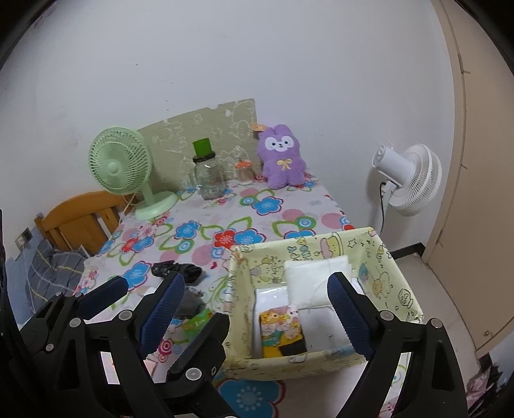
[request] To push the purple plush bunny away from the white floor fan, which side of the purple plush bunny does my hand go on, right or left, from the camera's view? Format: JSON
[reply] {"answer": "right"}
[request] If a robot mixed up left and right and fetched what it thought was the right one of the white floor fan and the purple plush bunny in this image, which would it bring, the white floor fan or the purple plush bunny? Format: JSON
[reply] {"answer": "the purple plush bunny"}
